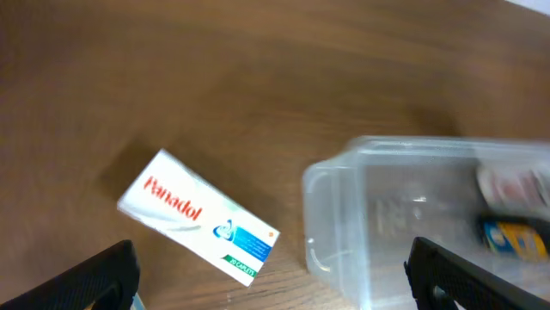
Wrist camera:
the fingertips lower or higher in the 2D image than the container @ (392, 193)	lower
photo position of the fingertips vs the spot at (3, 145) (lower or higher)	lower
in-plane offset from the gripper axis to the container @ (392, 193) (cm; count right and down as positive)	[+13, +11]
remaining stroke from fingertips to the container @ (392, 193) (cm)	20
